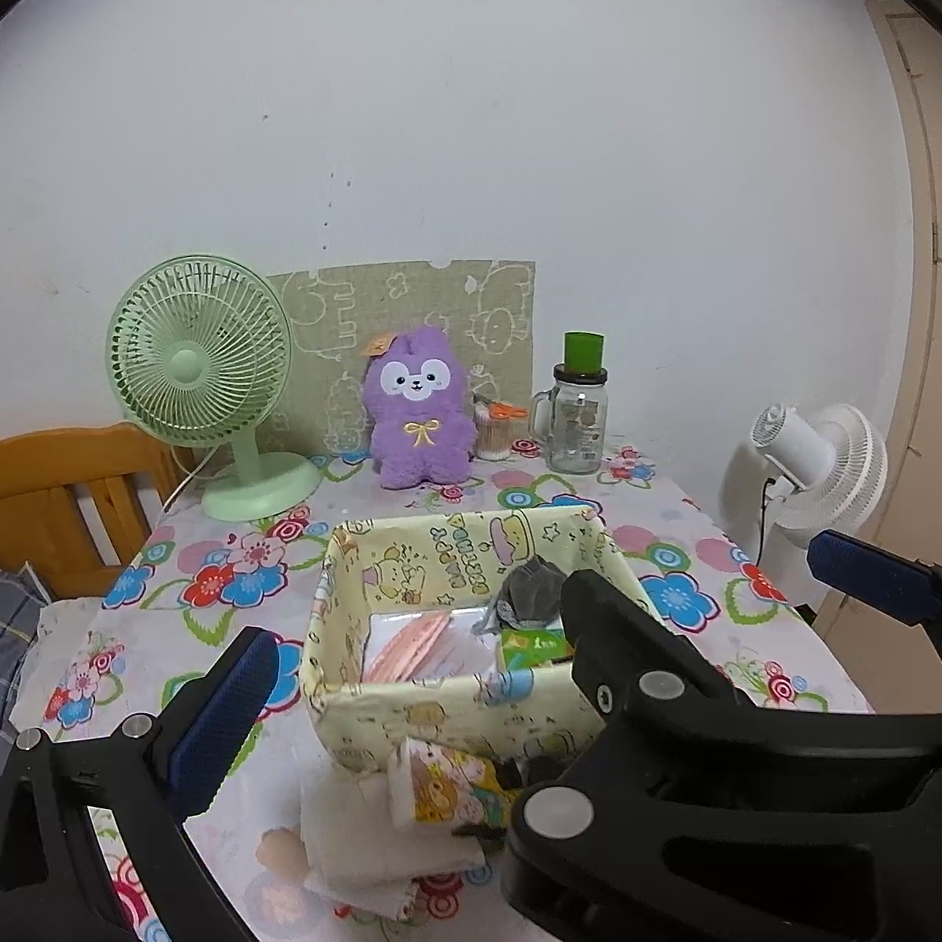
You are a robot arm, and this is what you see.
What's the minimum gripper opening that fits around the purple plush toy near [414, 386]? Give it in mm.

124 mm

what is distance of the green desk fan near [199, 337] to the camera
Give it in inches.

14.3 in

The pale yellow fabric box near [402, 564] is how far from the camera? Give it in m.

0.336 m

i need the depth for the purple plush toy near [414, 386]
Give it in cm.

55.9 cm

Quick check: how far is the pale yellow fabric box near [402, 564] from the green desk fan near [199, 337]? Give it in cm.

29.9 cm

